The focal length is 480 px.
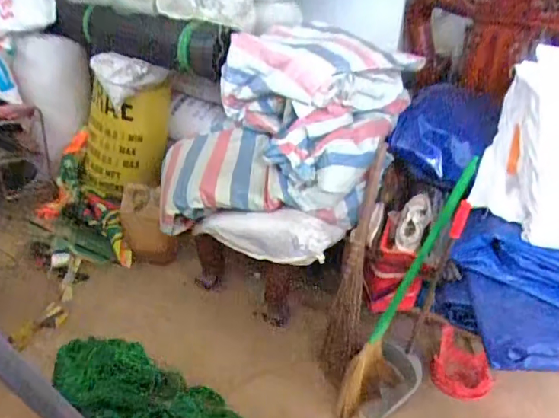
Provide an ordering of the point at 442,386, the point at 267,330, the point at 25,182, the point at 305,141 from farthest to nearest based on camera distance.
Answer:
the point at 25,182, the point at 267,330, the point at 442,386, the point at 305,141

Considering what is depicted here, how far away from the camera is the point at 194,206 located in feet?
5.674

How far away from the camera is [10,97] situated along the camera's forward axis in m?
2.261

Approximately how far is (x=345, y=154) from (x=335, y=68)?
27.8cm

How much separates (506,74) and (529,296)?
151.3 centimetres

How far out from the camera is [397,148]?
6.006 ft

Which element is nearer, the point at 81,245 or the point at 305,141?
the point at 305,141

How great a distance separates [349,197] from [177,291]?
35.45 inches

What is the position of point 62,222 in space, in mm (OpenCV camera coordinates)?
(-1009, 64, 2256)

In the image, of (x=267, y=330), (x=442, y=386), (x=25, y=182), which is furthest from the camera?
(x=25, y=182)

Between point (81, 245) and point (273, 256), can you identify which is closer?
point (273, 256)

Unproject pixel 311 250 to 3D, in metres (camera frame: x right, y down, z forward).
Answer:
(0.107, 0.135, 1.594)

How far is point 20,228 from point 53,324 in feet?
1.513

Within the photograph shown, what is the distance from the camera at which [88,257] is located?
2165mm

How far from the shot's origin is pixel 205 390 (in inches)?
64.85

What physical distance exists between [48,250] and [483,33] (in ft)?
7.367

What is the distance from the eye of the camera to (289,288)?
1.995 m

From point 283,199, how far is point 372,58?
0.625 m

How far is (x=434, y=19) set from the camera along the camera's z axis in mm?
2455

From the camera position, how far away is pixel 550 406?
160.9 centimetres

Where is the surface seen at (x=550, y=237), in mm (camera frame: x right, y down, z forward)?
(750, 80, 1341)

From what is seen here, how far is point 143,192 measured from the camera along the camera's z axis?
2.163 metres
